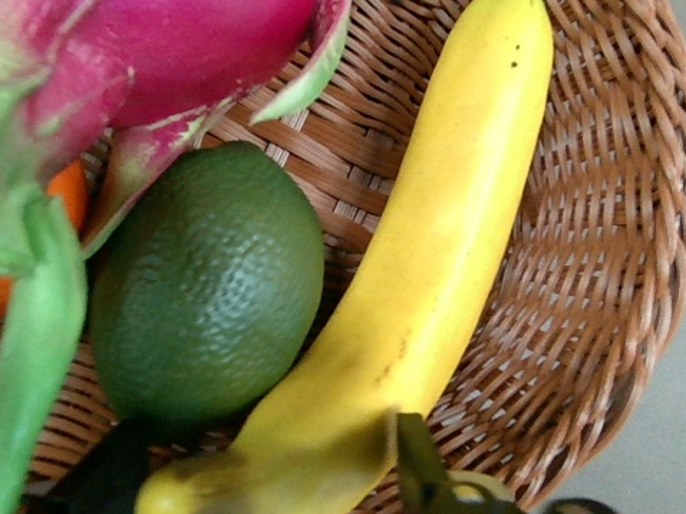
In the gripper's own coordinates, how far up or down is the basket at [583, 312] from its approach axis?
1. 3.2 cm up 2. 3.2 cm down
1

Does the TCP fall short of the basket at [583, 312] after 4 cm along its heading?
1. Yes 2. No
2

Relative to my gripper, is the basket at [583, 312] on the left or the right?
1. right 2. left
1

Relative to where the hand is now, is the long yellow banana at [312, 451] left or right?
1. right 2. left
1

